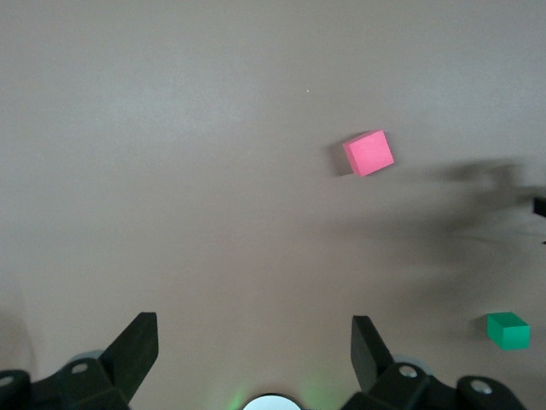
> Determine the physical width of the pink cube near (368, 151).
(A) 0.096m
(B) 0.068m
B
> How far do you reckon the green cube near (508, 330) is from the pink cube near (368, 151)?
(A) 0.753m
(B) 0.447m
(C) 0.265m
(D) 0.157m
B
